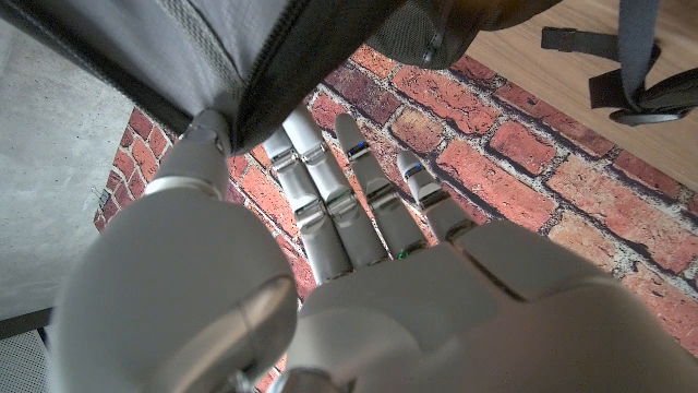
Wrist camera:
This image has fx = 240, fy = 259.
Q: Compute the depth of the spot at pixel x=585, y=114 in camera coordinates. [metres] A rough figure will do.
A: Approx. 0.35 metres
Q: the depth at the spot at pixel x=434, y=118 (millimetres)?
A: Approx. 426 millimetres
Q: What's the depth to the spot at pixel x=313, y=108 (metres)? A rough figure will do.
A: Approx. 0.50 metres
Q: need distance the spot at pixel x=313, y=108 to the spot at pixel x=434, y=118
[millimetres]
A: Approx. 240 millimetres
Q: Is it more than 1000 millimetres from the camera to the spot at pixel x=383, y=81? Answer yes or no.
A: No
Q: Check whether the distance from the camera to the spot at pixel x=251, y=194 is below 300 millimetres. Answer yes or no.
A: No
